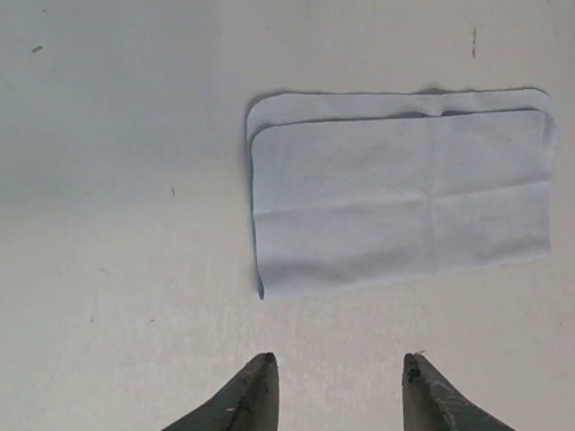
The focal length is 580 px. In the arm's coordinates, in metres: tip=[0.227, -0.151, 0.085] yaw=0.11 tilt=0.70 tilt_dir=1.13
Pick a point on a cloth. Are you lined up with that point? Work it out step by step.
Cloth: pixel (403, 196)
Spot straight below the gripper: (256, 287)
Error right in the picture ≈ 0.062 m
Error up in the picture ≈ 0.030 m
Picture right, in the arm's axes = (cos(yaw), sin(yaw)) = (cos(0.11), sin(0.11)) = (0.994, 0.110)
Picture up, in the arm's axes = (-sin(yaw), cos(yaw)) = (-0.110, 0.994)
Move = error right · picture right + error up · picture up = 0.062 · (0.994, 0.110) + 0.030 · (-0.110, 0.994) = (0.058, 0.037) m
New position = tip + move = (0.227, -0.151) + (0.058, 0.037) = (0.285, -0.114) m
Length of the move = √(0.058² + 0.037²) = 0.069 m
Lined up (within 0.02 m)? 0.069 ≥ 0.02, so no
